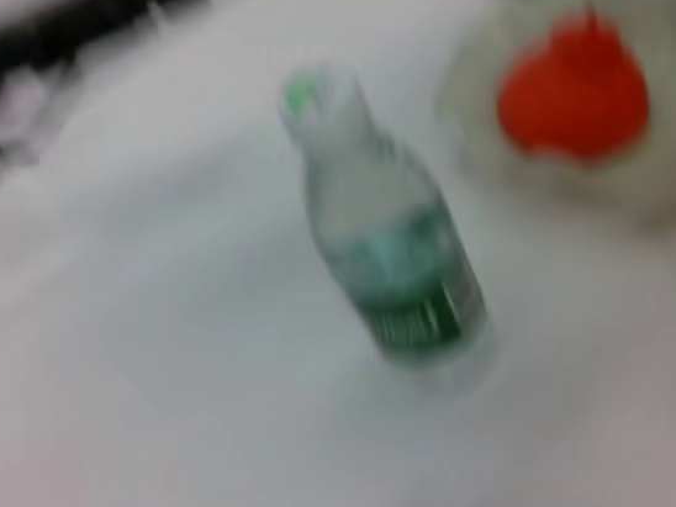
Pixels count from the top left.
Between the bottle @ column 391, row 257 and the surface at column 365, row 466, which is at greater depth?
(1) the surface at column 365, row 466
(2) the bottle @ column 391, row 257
1
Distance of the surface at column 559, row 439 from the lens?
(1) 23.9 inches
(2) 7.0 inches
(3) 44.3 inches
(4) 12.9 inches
4
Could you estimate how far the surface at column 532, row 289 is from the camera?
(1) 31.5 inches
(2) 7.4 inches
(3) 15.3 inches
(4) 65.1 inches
3
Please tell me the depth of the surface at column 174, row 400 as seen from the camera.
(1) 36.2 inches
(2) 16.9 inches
2
